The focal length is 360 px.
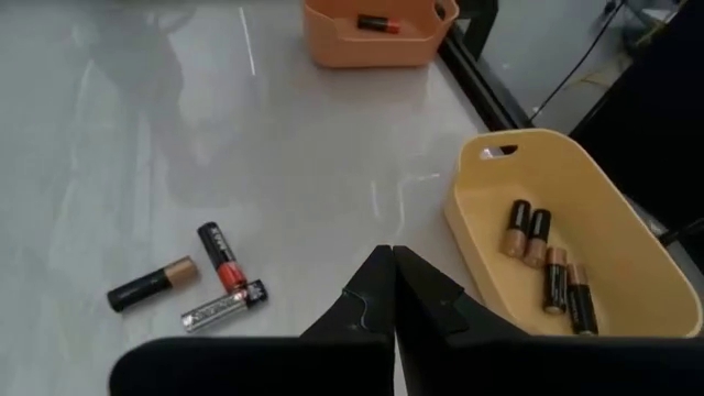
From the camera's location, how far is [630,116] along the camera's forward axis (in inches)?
49.73

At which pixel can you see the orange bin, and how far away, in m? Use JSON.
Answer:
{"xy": [329, 40], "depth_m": 0.336}

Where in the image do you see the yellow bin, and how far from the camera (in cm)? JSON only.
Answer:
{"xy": [627, 238], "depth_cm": 22.9}

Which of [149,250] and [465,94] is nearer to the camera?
[149,250]

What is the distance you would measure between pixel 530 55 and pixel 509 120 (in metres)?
1.931

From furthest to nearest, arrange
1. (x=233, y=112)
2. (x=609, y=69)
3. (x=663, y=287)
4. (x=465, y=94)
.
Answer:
1. (x=609, y=69)
2. (x=465, y=94)
3. (x=233, y=112)
4. (x=663, y=287)

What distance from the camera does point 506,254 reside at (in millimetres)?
264

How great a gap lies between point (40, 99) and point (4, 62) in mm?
61

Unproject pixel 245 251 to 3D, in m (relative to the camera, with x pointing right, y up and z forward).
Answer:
(-0.075, -0.035, 0.244)

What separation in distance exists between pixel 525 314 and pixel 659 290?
7.7 cm

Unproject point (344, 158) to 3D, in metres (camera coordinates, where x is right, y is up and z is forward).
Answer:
(-0.008, 0.035, 0.302)

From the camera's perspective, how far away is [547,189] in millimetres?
281

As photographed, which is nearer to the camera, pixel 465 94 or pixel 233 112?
pixel 233 112

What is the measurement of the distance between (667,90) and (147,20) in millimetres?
1450

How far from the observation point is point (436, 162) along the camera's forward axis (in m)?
0.314

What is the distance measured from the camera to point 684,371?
0.035 m

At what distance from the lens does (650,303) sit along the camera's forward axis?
21.6 centimetres

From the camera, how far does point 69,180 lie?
0.256 m

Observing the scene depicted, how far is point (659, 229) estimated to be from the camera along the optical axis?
136.0cm
